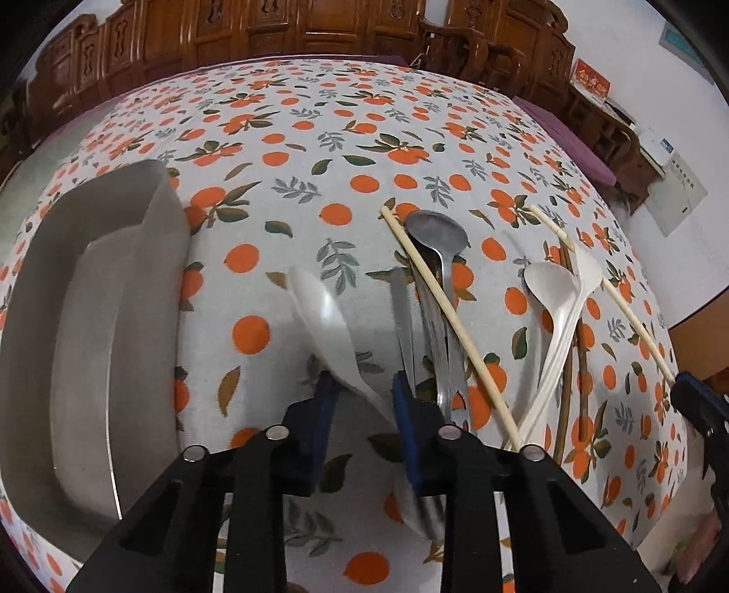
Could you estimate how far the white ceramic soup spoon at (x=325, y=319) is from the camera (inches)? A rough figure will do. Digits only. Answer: 5
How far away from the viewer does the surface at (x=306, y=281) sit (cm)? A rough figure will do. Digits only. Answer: 15
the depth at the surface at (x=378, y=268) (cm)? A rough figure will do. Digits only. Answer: 16
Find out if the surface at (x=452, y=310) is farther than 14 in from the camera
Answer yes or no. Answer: No
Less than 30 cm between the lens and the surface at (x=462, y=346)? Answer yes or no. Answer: Yes
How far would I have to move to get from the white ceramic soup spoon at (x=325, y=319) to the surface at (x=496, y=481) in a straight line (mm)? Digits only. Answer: 103
